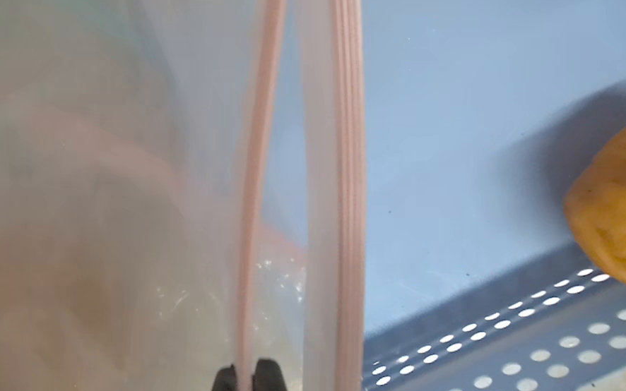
Tell me how far into the scene the point at (583, 274) sits, measured from the camera. In m, please. Digits only.
0.280

How far into the scene is the point at (498, 85), counting from the camera in m? Digits only.
0.269

distance camera the point at (525, 340)
In m, please. Digits only.
0.267

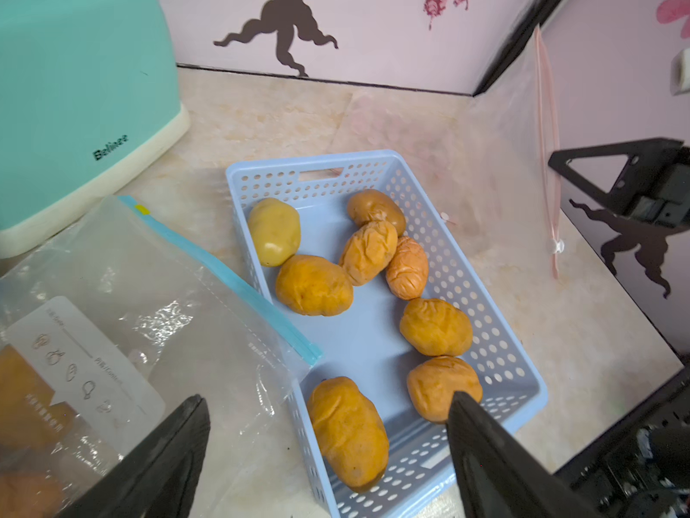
Tell me how far into the scene the point at (600, 109) sits, measured from the camera. In m, please. Digits only.
0.679

How far into the scene is the point at (599, 21), counting from the camera in m? Digits only.
0.659

distance camera the point at (436, 492)
In m, please. Digits only.
0.231

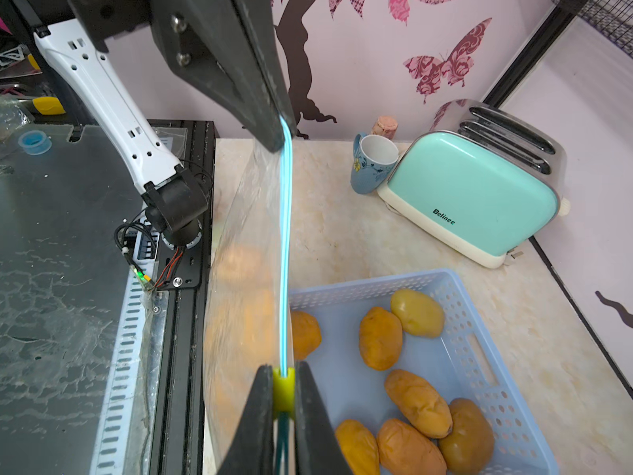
Tell me how far into the scene the point at (450, 34) sits, measured from the camera. In m, please. Digits only.
0.597

How far into the scene is the point at (450, 340), counting from the camera in m? Digits only.
0.477

distance camera the point at (356, 149)
In m, please. Digits only.
0.614

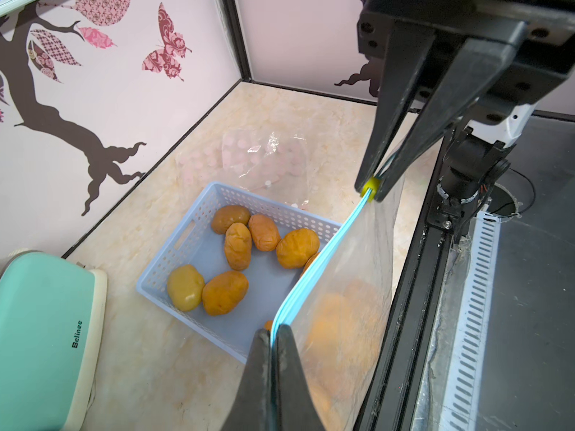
Tell me how far into the scene the point at (318, 191) sits, measured from the camera. In m, please. Digits only.
0.592

How far into the scene is the point at (31, 49), counting from the camera in m? Digits only.
0.429

distance camera the point at (238, 124)
In m, please. Digits only.
0.774

